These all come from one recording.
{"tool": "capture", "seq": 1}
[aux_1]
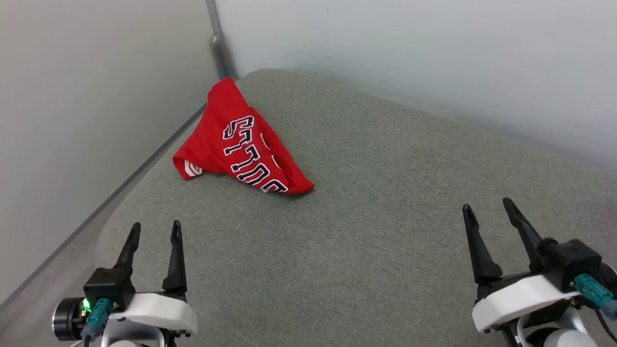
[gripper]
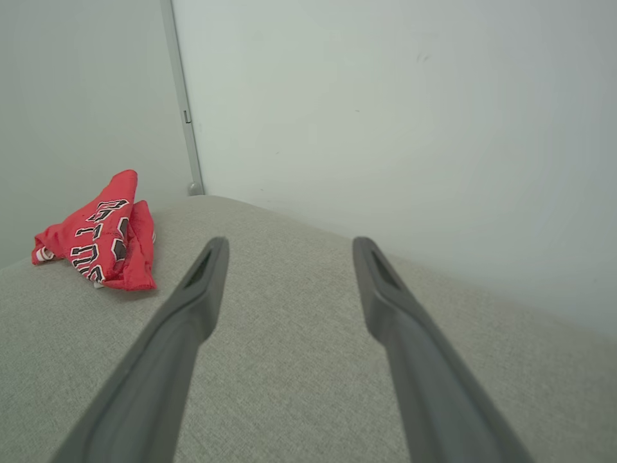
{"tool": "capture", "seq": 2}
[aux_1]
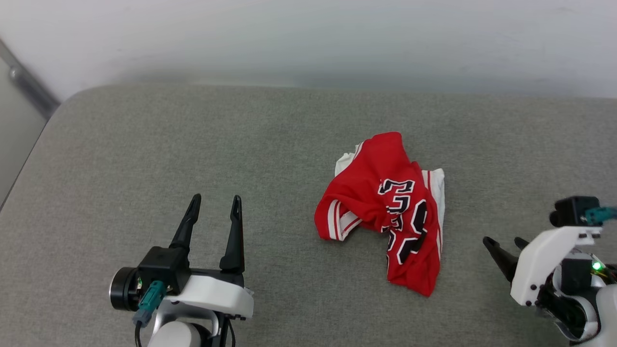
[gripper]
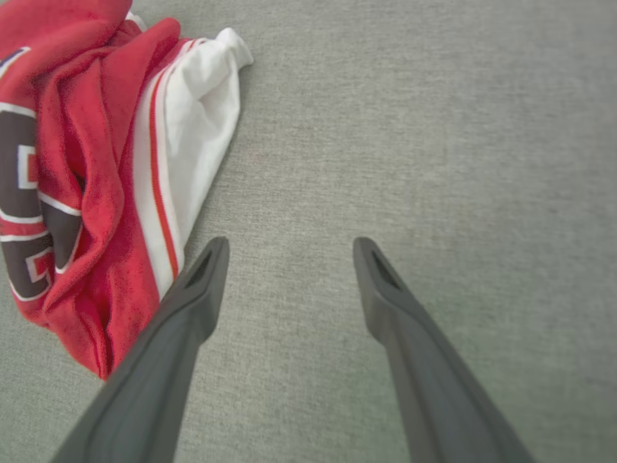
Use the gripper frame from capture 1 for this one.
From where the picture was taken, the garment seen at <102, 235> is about 36.2 centimeters away.
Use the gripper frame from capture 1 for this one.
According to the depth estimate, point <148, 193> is 86.8 centimeters from the camera.
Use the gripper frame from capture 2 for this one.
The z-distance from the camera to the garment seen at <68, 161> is 12.0 centimeters.
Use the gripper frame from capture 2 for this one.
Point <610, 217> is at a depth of 13.8 centimeters.
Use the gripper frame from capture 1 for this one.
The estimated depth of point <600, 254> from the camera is 45.5 centimeters.
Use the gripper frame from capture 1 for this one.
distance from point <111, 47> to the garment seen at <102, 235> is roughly 58.5 centimeters
